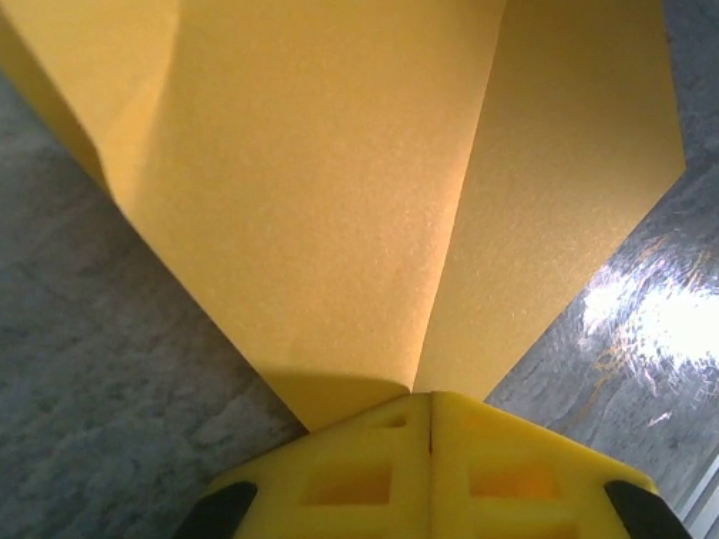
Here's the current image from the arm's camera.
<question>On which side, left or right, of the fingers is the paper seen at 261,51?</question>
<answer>Left</answer>
